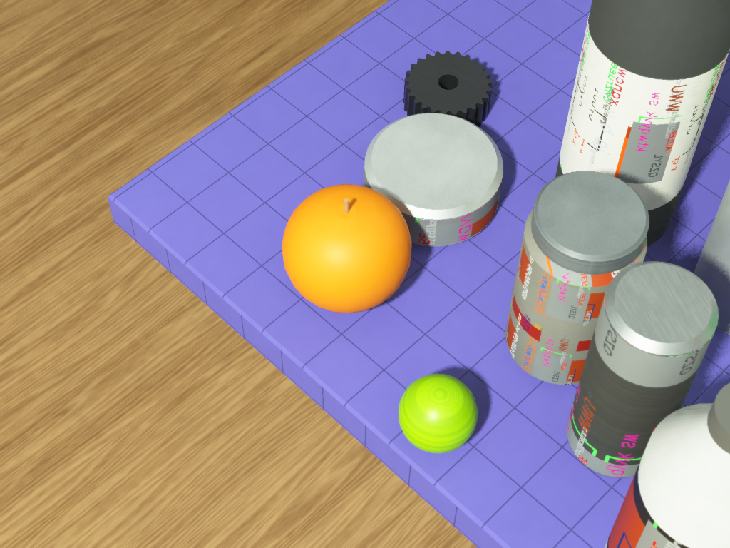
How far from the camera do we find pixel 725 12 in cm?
61.3

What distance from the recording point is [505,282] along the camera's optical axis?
750 millimetres

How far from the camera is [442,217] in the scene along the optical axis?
2.421ft

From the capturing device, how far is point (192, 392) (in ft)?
5.874

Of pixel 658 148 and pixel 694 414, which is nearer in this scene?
pixel 694 414

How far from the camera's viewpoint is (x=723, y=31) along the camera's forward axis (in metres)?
0.623

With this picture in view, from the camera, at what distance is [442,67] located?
0.823 metres

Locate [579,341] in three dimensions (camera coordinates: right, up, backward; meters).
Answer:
(0.115, -0.036, -0.665)

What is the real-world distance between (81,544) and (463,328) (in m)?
1.072

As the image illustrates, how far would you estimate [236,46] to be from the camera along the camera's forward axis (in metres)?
2.194

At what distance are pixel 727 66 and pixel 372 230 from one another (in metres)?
0.320

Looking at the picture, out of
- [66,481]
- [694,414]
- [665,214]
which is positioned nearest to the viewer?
[694,414]

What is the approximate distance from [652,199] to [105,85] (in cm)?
156.4

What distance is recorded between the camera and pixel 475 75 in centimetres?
81.9

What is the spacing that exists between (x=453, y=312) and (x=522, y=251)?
97mm

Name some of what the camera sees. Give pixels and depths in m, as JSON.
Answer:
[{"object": "can", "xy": [639, 363], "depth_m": 0.579}]

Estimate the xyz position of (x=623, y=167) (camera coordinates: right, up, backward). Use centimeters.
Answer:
(14.5, 6.0, -70.0)

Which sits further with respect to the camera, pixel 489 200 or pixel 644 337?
pixel 489 200
